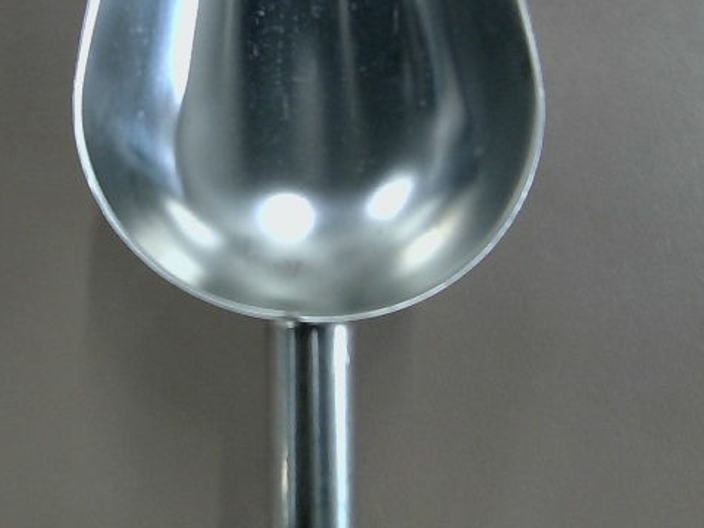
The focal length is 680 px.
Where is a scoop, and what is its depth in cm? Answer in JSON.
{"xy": [310, 97], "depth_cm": 14.7}
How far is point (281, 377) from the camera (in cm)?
11.8
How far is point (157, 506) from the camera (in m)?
0.210
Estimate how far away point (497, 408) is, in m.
0.205
